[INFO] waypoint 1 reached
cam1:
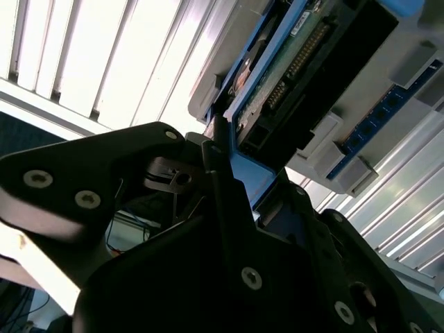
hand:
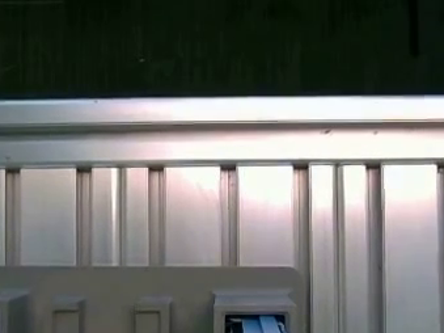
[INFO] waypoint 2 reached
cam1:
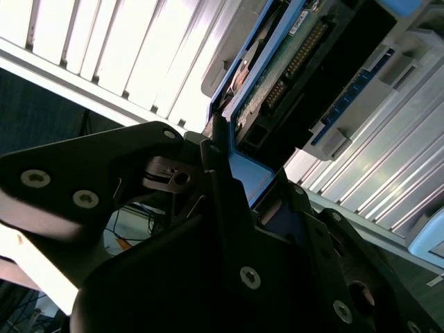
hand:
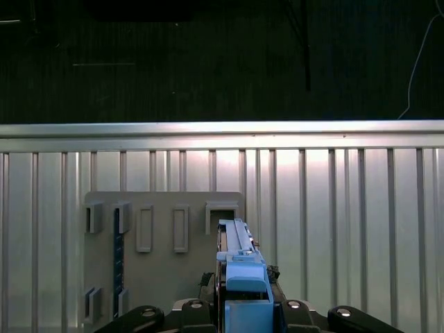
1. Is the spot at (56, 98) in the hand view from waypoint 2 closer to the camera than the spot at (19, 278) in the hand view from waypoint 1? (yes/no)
No
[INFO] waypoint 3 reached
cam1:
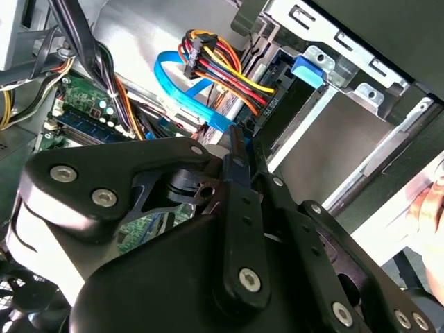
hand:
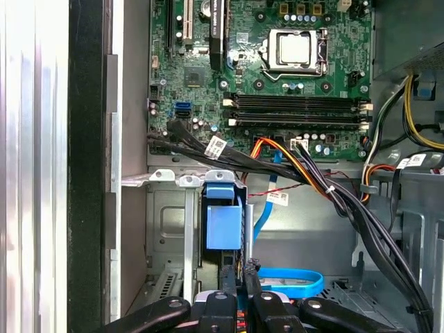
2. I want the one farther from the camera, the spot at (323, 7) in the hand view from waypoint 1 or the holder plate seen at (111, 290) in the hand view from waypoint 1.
The spot at (323, 7) in the hand view from waypoint 1
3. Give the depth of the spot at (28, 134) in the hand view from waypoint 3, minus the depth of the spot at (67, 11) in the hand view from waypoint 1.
-0.801 metres
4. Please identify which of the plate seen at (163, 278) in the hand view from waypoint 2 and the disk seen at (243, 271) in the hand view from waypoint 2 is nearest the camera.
The disk
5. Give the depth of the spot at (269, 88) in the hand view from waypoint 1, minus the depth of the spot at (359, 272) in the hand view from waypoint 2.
0.731 metres
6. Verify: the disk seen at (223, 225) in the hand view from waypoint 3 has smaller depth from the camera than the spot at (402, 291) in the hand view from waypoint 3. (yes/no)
Yes
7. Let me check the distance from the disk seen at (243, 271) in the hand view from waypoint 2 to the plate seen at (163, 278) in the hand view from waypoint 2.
0.252 metres
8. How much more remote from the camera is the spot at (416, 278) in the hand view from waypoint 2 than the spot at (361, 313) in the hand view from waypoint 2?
0.254 metres
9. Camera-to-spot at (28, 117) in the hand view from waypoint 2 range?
1.171 metres
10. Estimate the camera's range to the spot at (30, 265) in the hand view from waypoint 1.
0.280 metres
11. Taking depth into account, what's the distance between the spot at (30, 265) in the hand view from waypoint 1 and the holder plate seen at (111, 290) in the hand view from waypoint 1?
0.048 metres
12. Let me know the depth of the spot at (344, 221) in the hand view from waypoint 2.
0.364 metres
